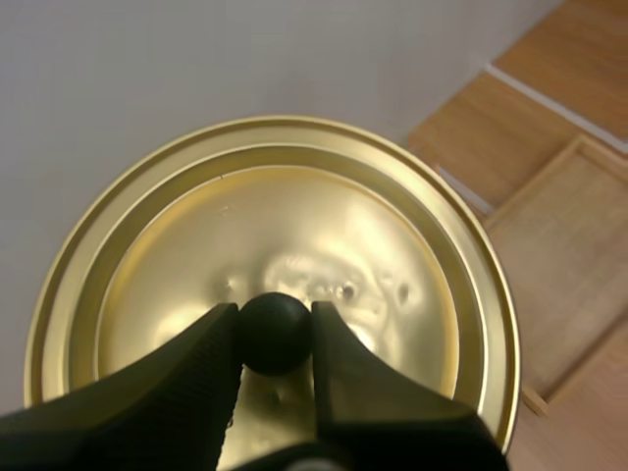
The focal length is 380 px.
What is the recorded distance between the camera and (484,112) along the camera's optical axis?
18.89 inches

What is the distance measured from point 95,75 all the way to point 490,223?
14.50 inches

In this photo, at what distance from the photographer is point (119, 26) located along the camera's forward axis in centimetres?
17.6

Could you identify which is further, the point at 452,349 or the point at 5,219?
the point at 5,219

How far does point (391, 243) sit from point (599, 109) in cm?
46.4

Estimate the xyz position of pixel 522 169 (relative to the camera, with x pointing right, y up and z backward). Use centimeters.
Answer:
(23.5, 7.6, -44.3)

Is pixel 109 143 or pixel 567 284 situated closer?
pixel 109 143

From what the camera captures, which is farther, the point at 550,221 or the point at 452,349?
the point at 550,221

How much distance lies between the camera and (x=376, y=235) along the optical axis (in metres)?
0.149

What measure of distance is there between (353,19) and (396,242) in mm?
209

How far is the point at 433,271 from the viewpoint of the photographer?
5.76 inches

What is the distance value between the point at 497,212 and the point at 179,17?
0.358 meters

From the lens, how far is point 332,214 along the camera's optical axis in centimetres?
15.0

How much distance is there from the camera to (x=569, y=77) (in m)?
0.480

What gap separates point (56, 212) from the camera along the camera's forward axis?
223 mm

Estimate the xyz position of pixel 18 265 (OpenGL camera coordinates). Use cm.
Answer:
(-18.6, -1.9, -23.2)

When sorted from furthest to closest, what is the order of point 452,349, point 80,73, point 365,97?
point 365,97
point 80,73
point 452,349

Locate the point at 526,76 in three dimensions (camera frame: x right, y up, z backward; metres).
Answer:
(0.266, 0.206, -0.490)

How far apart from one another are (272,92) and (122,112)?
0.107 m

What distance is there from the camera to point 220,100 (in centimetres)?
24.9

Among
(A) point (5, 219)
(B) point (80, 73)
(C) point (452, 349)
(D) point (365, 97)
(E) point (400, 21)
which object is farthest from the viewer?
(D) point (365, 97)

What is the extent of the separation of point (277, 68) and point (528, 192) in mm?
306

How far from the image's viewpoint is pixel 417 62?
0.384 metres
